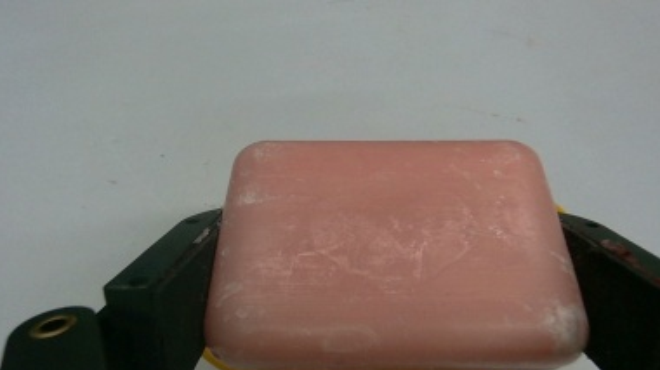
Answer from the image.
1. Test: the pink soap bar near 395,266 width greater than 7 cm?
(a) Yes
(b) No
(b) No
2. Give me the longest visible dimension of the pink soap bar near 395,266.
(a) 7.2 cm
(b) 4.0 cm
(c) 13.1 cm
(a) 7.2 cm
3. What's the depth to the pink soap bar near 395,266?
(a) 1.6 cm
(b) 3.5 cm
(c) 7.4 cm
(c) 7.4 cm
